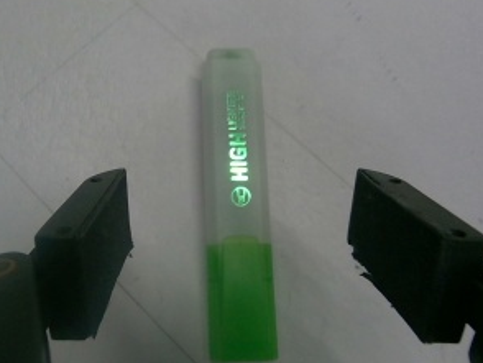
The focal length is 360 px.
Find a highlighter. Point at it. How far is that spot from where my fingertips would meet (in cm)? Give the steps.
Where the fingertips would meet: pixel (236, 192), depth ≈ 11.2 cm
Highlighter: pixel (235, 204), depth ≈ 13.6 cm
Forward = object depth − fingertip depth = 13.6 − 11.2 = 2.4 cm
Right of the fingertips ≈ 0.2 cm
Down from the fingertips ≈ 0.6 cm
Total distance = √(forward² + right² + down²) = √(2.4² + 0.2² + 0.6²) = 2.5 cm
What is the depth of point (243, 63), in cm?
14.9
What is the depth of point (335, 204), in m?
0.153
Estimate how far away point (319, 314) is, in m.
0.141
